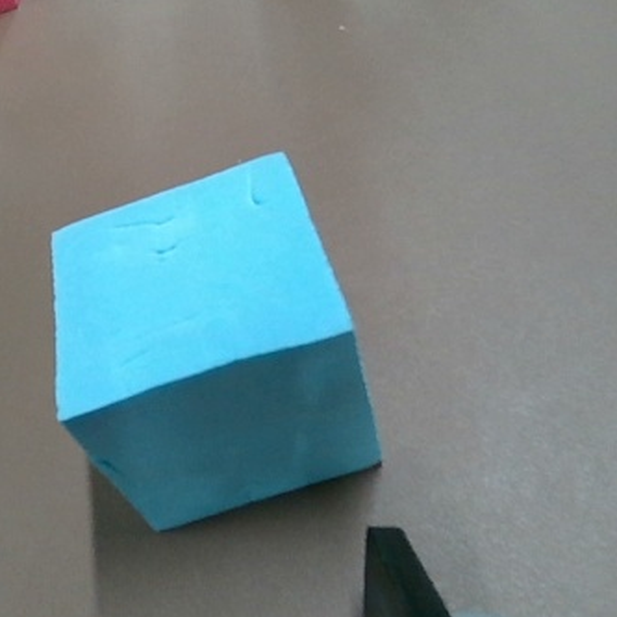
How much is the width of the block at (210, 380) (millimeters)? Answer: 63
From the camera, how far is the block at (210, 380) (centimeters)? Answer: 14.8
